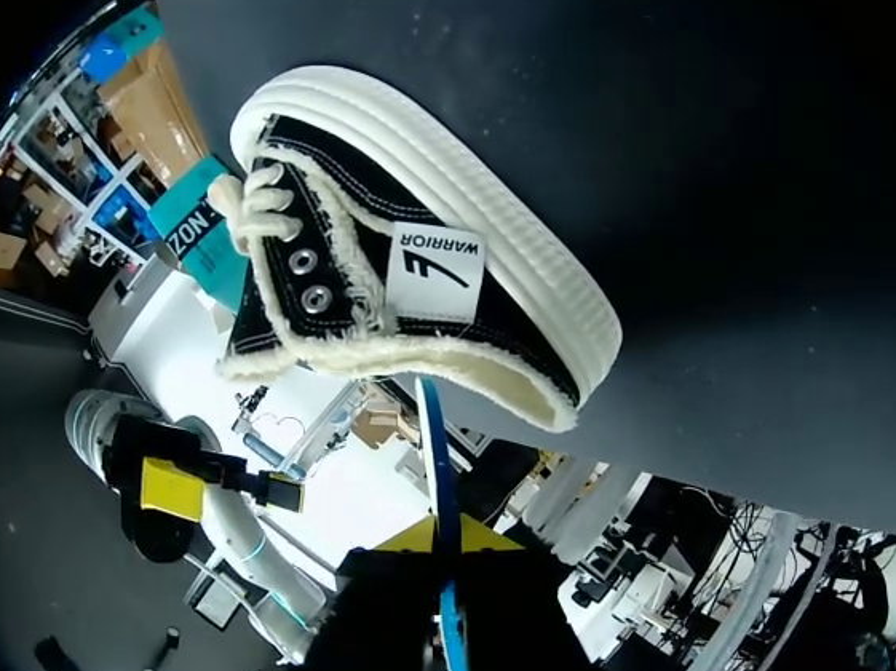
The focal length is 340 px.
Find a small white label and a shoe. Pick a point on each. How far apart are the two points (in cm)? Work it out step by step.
Small white label: at (436, 262), depth ≈ 11.6 cm
Shoe: at (396, 259), depth ≈ 11.4 cm
Offset across the image ≈ 1.4 cm
Depth offset = 11.6 − 11.4 = 0.2 cm
Distance = √(offset across the image² + depth offset²) = √(1.4² + 0.2²) = 1.4 cm
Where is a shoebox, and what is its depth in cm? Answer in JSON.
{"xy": [190, 227], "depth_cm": 34.3}
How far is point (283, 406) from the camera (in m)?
2.922
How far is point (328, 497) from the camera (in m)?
2.947
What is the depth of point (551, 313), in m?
0.126
